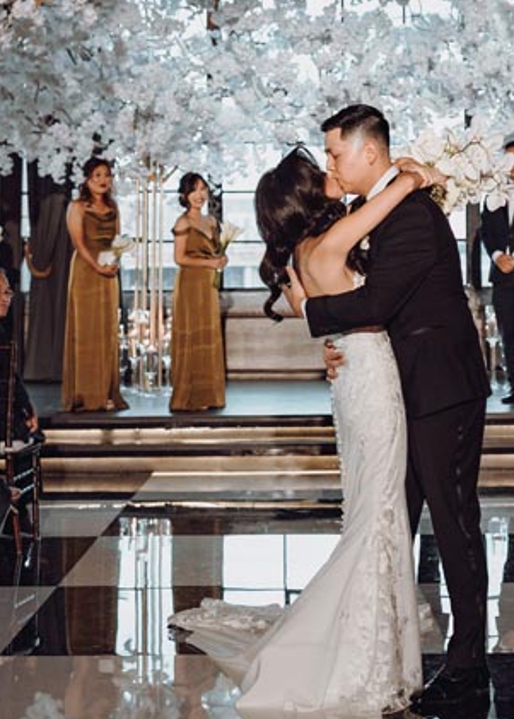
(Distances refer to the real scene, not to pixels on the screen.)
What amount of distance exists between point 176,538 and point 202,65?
6468mm

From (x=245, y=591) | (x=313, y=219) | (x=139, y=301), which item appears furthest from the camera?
(x=139, y=301)

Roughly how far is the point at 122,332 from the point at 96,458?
4573 mm

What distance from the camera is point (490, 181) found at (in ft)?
23.6

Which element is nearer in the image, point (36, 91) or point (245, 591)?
point (245, 591)

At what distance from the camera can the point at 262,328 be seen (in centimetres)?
1553

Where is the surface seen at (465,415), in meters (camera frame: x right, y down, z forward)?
(0.65, 0.17, 4.82)

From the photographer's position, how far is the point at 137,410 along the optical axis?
11.5 meters

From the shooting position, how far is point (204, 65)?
1324cm

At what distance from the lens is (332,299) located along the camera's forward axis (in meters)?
4.64

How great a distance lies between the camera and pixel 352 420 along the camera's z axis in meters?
4.82

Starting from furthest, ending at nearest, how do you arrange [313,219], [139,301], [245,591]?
[139,301] > [245,591] > [313,219]

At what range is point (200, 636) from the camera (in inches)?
225

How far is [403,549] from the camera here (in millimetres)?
4770

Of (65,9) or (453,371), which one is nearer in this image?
(453,371)

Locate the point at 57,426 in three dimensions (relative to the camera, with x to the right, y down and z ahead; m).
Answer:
(-1.32, 0.43, 10.49)

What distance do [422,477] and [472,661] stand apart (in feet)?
2.00

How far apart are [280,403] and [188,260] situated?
1371mm

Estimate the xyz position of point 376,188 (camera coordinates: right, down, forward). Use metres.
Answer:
(0.37, -0.53, 4.77)

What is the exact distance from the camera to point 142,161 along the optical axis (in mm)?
13079

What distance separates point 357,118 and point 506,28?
8780 mm

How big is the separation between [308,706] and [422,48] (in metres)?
9.44

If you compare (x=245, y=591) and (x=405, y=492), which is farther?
(x=245, y=591)
